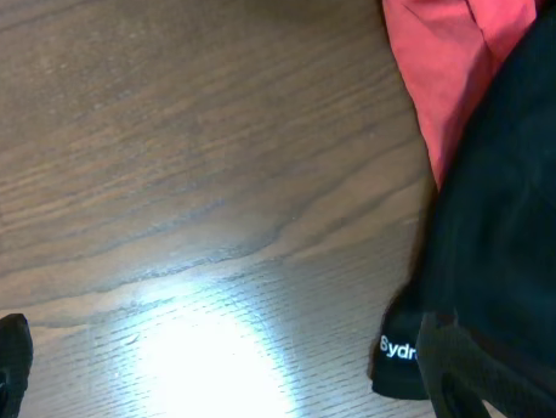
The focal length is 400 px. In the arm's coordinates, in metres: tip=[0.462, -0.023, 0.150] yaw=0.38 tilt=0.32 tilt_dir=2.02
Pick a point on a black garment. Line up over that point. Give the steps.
Black garment: at (506, 269)
Spot straight below the gripper: (228, 229)
Error right in the picture: about 0.167 m
Error up in the picture: about -0.019 m
Picture right, in the arm's axes = (cos(yaw), sin(yaw)) = (cos(0.38), sin(0.38)) = (0.929, 0.371)
Picture up, in the arm's axes = (-sin(yaw), cos(yaw)) = (-0.371, 0.929)
Move = error right * picture right + error up * picture up = 0.167 * (0.929, 0.371) + (-0.019) * (-0.371, 0.929) = (0.162, 0.044) m
Target = tip + move = (0.462, -0.023) + (0.162, 0.044) = (0.624, 0.021) m
Length of the move = sqrt(0.162^2 + 0.044^2) = 0.168 m
Lined up to begin with (within 0.02 m)? 0.168 >= 0.02, so no
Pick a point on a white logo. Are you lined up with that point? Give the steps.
White logo: at (403, 350)
Spot straight below the gripper: (228, 229)
Error right in the picture: about 0.113 m
Error up in the picture: about -0.076 m
Picture right, in the arm's axes = (cos(yaw), sin(yaw)) = (cos(0.38), sin(0.38)) = (0.929, 0.371)
Picture up, in the arm's axes = (-sin(yaw), cos(yaw)) = (-0.371, 0.929)
Move = error right * picture right + error up * picture up = 0.113 * (0.929, 0.371) + (-0.076) * (-0.371, 0.929) = (0.133, -0.029) m
Target = tip + move = (0.462, -0.023) + (0.133, -0.029) = (0.595, -0.052) m
Length of the move = sqrt(0.133^2 + (-0.029)^2) = 0.136 m
Lined up (within 0.02 m)? 0.136 >= 0.02, so no
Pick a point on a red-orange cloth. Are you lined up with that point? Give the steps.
Red-orange cloth: at (458, 24)
Spot straight below the gripper: (228, 229)
Error right in the picture: about 0.131 m
Error up in the picture: about 0.122 m
Picture right, in the arm's axes = (cos(yaw), sin(yaw)) = (cos(0.38), sin(0.38)) = (0.929, 0.371)
Picture up, in the arm's axes = (-sin(yaw), cos(yaw)) = (-0.371, 0.929)
Move = error right * picture right + error up * picture up = 0.131 * (0.929, 0.371) + 0.122 * (-0.371, 0.929) = (0.076, 0.162) m
Target = tip + move = (0.462, -0.023) + (0.076, 0.162) = (0.538, 0.139) m
Length of the move = sqrt(0.076^2 + 0.162^2) = 0.179 m
Lined up (within 0.02 m)? 0.179 >= 0.02, so no
